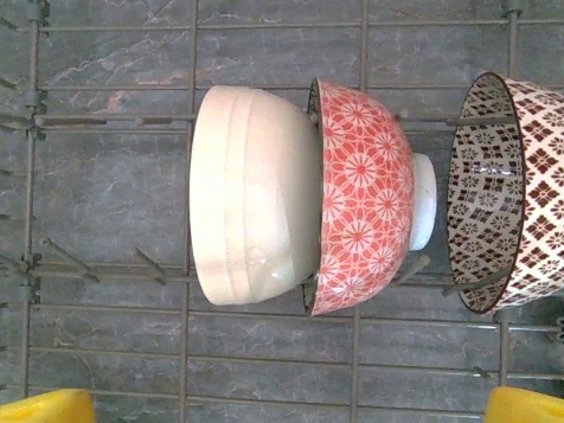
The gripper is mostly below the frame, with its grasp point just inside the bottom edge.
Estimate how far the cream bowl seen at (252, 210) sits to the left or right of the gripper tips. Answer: 1.5 centimetres left.
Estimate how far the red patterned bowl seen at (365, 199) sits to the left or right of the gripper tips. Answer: 3.0 centimetres right.
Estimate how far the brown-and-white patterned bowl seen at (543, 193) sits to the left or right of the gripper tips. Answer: 9.9 centimetres right.
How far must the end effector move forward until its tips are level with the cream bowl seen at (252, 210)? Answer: 11.4 centimetres.
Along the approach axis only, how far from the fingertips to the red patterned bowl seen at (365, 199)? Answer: 10.1 centimetres.
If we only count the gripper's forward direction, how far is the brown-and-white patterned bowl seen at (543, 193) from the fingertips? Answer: 9.9 centimetres.
